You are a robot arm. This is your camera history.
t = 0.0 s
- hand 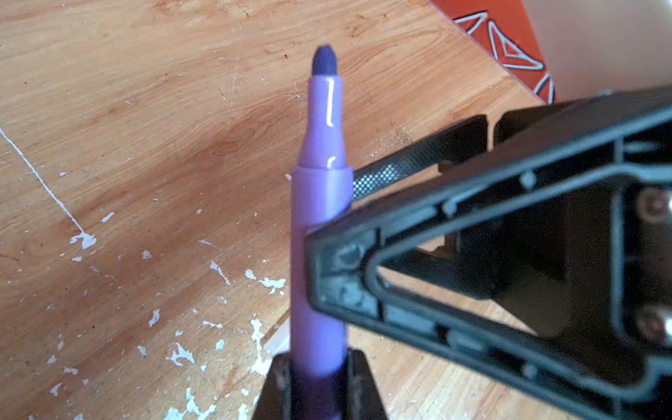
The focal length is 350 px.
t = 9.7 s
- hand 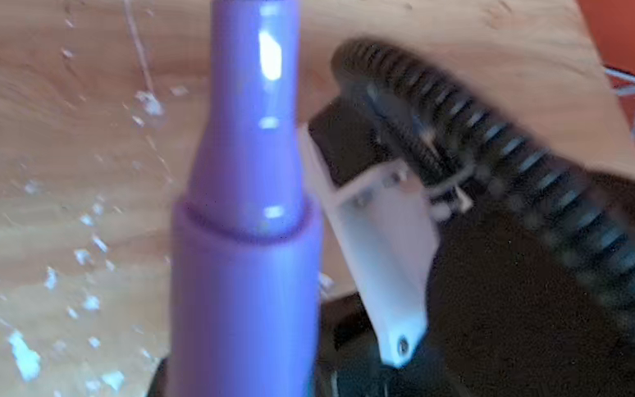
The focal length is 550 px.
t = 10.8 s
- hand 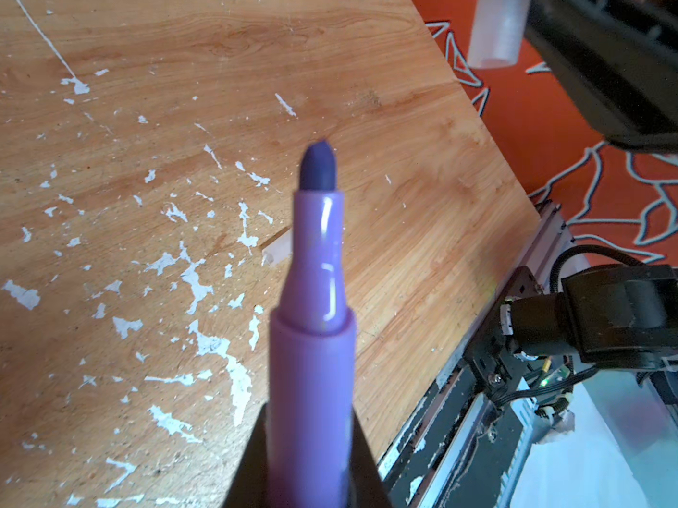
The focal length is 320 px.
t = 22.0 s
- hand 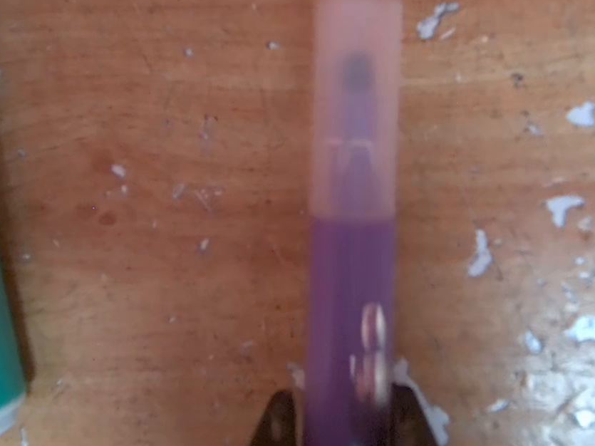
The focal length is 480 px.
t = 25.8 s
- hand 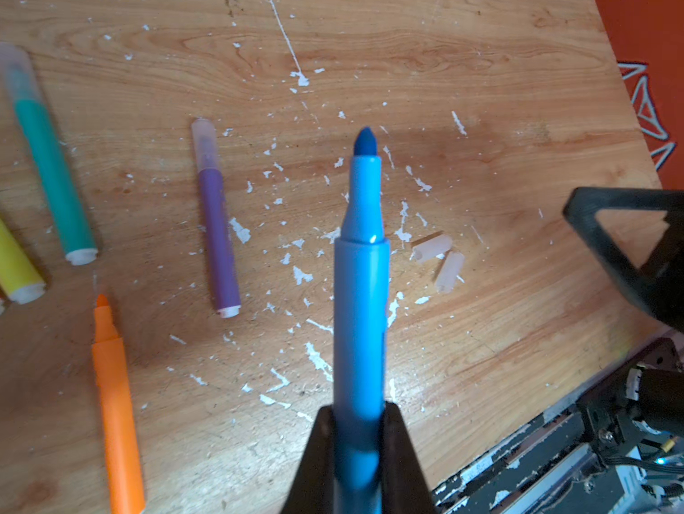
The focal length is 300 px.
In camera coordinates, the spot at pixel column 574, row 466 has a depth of 30.9 centimeters.
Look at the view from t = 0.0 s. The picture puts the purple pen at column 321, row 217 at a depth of 8.1 centimeters.
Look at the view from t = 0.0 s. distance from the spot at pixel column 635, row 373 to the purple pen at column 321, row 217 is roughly 6.8 centimeters
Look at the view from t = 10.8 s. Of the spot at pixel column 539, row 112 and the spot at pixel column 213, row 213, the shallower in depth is the spot at pixel column 213, row 213.
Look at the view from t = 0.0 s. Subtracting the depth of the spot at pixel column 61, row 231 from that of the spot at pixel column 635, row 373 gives -17.9 centimeters.
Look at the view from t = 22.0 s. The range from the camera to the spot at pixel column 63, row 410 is 12.3 centimeters.
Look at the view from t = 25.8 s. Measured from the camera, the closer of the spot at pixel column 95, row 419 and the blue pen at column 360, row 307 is the blue pen at column 360, row 307.
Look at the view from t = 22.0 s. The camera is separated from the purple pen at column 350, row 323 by 9.1 centimeters.
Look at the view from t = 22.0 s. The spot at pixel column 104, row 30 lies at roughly 10.2 centimeters from the camera.
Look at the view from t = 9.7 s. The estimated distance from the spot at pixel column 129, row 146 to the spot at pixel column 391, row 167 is 16.2 centimeters.
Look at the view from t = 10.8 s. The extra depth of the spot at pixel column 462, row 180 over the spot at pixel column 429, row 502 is 17.7 centimeters.
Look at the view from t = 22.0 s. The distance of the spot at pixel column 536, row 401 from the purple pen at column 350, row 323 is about 4.3 centimeters.
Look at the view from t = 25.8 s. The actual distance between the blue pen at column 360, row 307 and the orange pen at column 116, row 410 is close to 18.5 centimeters.
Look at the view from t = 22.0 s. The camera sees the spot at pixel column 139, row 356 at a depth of 11.6 centimeters.
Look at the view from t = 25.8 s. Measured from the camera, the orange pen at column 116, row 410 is 18.3 centimeters away.
